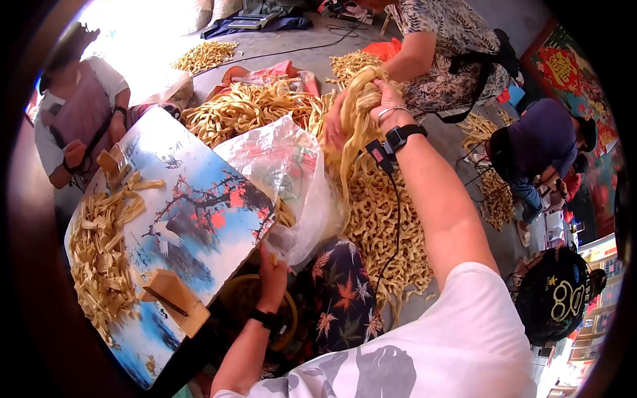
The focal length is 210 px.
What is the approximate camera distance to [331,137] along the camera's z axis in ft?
1.69

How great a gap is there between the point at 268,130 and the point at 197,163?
10.69 inches

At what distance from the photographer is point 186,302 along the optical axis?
0.953 feet

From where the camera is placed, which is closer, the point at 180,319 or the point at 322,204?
the point at 180,319

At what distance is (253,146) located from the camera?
55.3cm

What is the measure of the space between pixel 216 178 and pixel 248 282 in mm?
398

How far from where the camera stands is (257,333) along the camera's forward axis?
339 millimetres

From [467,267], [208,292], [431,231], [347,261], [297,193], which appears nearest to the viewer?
[467,267]

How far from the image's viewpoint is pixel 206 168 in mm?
383

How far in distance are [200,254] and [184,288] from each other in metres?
0.07

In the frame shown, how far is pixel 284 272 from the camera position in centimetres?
43.7

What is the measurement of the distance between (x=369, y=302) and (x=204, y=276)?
362 millimetres

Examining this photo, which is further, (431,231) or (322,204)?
(322,204)

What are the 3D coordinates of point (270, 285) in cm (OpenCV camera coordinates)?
(-10.0, 14.6, 40.8)

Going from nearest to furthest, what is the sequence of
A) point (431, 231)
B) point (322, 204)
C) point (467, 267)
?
point (467, 267) → point (431, 231) → point (322, 204)

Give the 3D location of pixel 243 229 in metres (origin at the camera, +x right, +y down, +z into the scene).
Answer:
(-0.138, 0.023, 0.361)

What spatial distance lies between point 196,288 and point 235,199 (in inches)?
7.42

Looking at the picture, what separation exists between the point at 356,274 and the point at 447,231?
27.5cm

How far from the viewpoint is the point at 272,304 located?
1.264 feet

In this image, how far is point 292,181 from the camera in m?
0.59

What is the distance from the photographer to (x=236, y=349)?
1.000 feet

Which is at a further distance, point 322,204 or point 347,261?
point 322,204

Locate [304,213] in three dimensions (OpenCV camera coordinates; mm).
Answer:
(-32, -9, 492)
